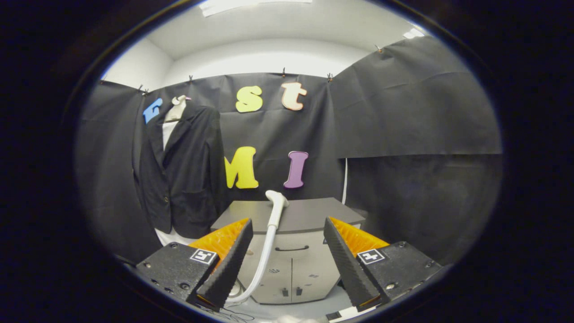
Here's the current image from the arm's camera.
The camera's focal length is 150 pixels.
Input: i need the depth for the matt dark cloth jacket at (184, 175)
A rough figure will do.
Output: approximately 43 cm
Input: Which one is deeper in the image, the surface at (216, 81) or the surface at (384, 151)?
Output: the surface at (216, 81)
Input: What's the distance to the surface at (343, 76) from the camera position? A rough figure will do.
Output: approximately 82 cm
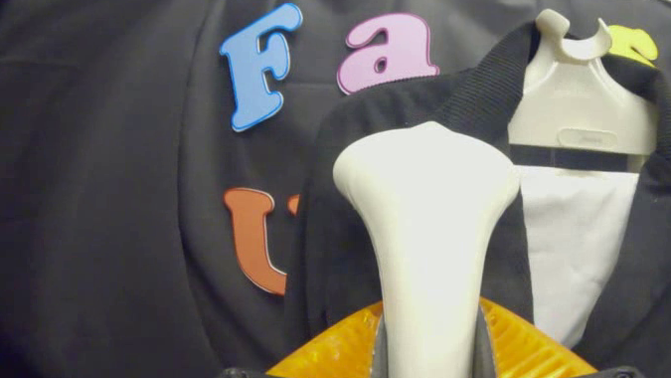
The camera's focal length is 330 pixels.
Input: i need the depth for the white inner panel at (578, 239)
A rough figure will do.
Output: approximately 16 cm
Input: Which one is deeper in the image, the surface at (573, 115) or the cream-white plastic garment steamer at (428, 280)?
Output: the surface at (573, 115)
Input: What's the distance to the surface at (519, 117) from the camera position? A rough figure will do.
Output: approximately 19 cm
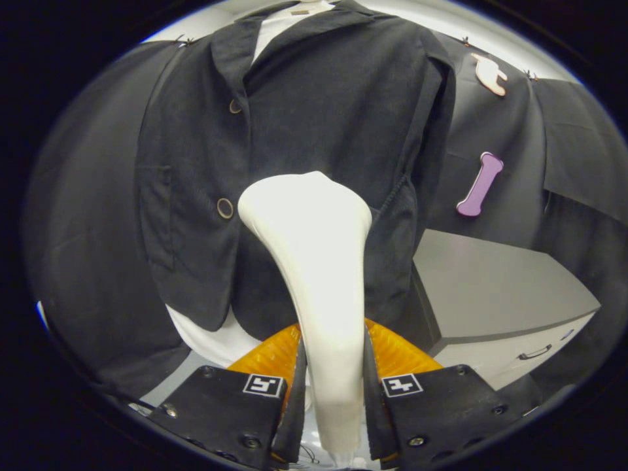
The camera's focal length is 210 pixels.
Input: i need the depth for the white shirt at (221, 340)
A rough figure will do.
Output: approximately 28 cm
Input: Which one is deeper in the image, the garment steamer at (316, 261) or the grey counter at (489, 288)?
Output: the grey counter
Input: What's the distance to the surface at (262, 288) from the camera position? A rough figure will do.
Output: approximately 23 cm
